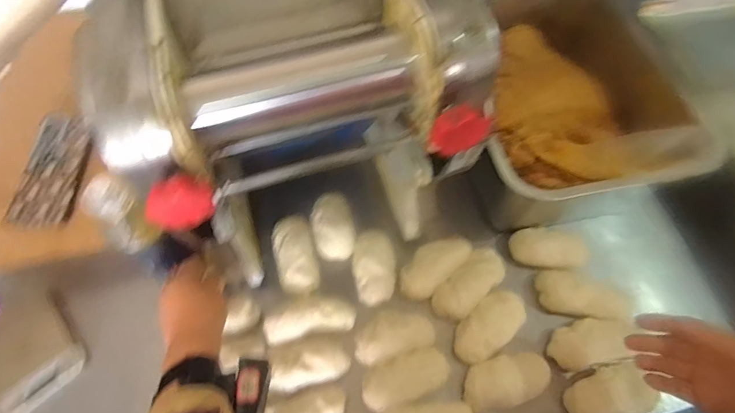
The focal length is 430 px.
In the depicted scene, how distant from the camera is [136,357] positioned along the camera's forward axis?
595 mm

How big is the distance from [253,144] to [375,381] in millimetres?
314

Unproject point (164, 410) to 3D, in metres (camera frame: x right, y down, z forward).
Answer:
(-0.168, 0.169, 0.352)

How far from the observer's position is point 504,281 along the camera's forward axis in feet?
1.969

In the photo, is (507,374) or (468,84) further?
(507,374)

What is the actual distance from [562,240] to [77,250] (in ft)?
2.086

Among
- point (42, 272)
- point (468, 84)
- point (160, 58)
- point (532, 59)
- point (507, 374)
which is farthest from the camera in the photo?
point (532, 59)

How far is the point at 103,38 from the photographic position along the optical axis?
295mm

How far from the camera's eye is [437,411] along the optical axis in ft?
1.648

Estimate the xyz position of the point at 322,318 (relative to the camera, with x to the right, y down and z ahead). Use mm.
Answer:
(-57, 139, 535)

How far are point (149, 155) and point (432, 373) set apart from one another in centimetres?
39.8

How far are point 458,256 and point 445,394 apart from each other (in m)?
0.167

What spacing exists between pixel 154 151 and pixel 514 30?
1.958ft

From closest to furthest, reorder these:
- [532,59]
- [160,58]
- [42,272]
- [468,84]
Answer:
[160,58] < [468,84] < [42,272] < [532,59]

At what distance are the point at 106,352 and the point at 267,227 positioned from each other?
10.65 inches

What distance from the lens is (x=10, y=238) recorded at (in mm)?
524

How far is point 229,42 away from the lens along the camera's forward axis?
0.362 meters

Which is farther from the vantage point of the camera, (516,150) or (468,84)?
(516,150)

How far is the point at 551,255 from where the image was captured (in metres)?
0.567

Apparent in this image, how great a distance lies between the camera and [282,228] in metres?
0.596

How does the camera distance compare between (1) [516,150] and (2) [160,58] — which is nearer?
(2) [160,58]

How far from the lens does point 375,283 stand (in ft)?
1.828

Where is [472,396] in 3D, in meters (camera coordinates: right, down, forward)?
(0.118, 0.215, 0.501)
